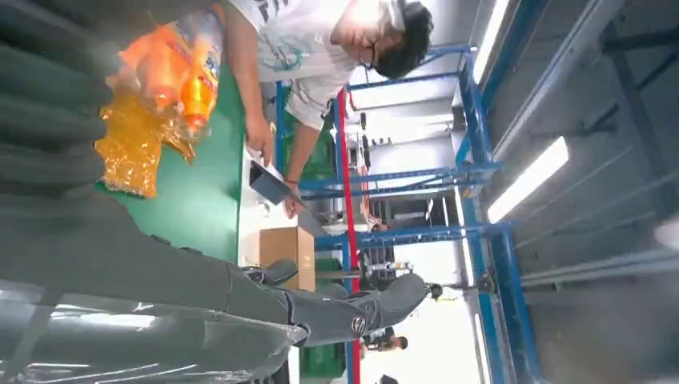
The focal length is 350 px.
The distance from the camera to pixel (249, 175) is 1056 mm.
